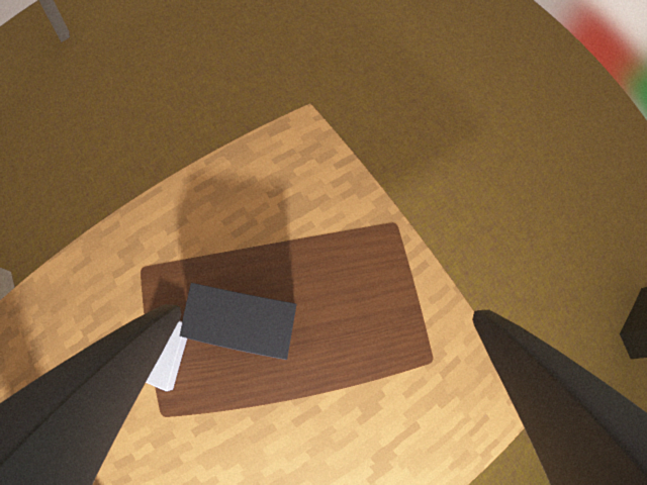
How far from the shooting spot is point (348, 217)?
53.3 cm

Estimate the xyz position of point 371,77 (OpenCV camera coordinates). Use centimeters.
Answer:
(29.6, -101.9, 185.9)

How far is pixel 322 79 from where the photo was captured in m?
1.810

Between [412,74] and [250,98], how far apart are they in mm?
1053

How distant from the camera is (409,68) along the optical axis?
1.931m

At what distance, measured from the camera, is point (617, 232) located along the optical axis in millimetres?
1746

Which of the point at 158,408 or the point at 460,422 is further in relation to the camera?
the point at 460,422

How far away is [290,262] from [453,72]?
214.0 centimetres

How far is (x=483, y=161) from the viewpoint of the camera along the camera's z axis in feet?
5.741

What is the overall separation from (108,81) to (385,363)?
7.566 feet

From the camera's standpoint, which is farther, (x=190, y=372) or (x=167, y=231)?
(x=167, y=231)

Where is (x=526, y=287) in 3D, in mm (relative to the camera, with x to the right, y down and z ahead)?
(1080, 240, 1529)

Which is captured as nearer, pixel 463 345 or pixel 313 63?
pixel 463 345

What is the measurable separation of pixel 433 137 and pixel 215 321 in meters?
1.713

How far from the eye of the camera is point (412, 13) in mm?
2182

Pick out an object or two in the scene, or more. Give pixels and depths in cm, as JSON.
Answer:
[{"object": "block", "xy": [168, 362], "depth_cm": 40.7}, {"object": "box", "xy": [239, 321], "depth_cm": 38.6}]

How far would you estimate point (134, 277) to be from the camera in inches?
18.30

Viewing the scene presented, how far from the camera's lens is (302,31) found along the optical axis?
6.396ft
